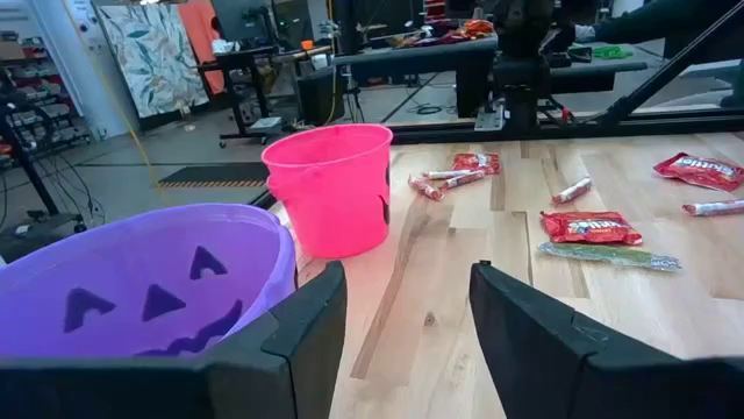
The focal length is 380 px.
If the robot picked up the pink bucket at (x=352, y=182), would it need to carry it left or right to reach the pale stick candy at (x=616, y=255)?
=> right
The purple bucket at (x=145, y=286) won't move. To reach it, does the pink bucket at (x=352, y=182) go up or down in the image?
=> down
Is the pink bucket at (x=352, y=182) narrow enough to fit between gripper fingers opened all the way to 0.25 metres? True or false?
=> True
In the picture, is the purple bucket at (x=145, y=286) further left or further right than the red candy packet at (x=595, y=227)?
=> left
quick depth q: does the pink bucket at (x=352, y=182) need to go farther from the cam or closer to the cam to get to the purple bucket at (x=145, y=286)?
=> closer
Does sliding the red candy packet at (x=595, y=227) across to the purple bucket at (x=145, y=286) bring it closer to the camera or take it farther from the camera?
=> closer
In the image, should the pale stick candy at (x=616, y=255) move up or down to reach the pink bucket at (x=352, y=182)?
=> up
